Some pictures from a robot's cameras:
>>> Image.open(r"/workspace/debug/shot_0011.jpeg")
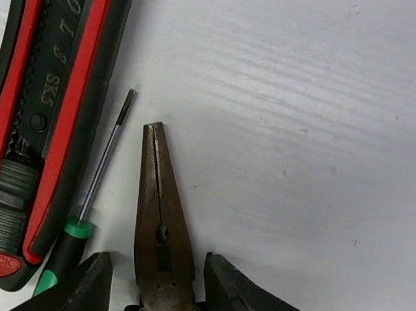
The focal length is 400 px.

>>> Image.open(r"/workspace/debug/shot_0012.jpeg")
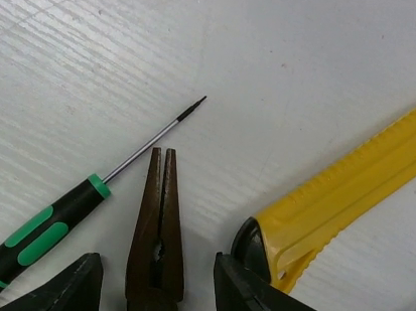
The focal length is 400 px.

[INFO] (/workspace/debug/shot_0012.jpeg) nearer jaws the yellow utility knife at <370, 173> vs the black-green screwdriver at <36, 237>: the black-green screwdriver
